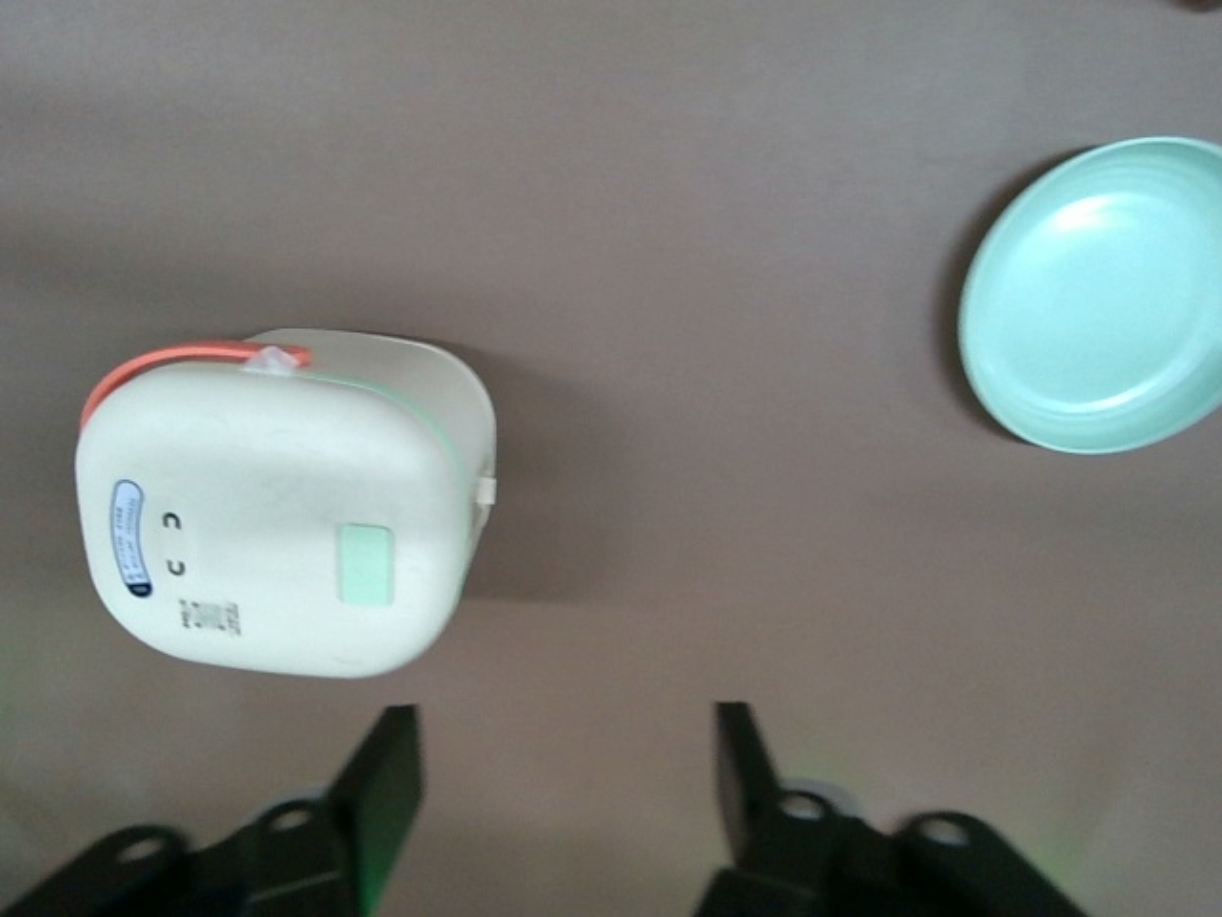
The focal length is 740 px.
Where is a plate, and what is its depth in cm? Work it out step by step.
Location: (1093, 291)
Endpoints: (1090, 151), (1090, 451)
Size in pixels = 451 - 151 = 300 px
True size: about 19.5 cm
Distance from the camera = focal length * true size / size in pixels = 740 * 19.5 / 300 = 48.1 cm
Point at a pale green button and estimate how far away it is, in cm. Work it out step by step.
Location: (367, 545)
Endpoints: (340, 564), (392, 564)
Size in pixels = 392 - 340 = 52 px
True size: about 2.5 cm
Distance from the camera = focal length * true size / size in pixels = 740 * 2.5 / 52 = 35.6 cm
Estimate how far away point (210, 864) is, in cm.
10.0
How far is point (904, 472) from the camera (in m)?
0.530
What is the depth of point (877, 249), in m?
0.479
